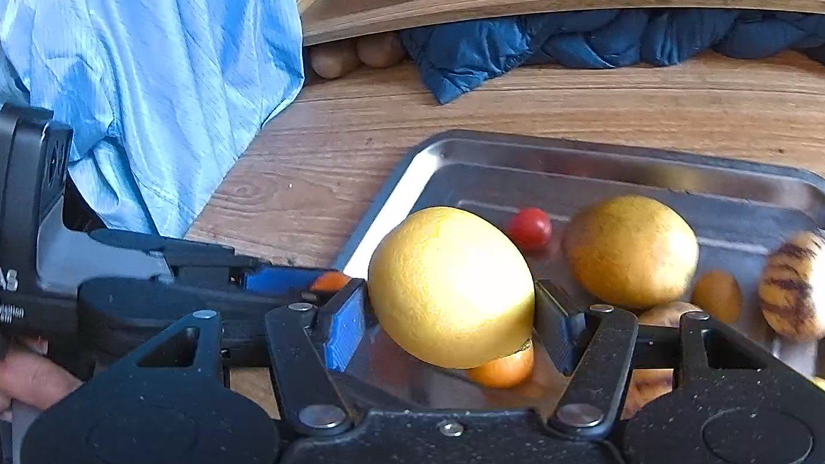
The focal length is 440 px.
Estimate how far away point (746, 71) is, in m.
0.29
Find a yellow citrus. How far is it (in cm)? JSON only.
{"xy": [451, 287], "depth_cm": 12.0}
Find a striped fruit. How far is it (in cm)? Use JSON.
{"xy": [809, 284], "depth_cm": 13.7}
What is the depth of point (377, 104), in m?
0.42
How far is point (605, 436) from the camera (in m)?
0.05
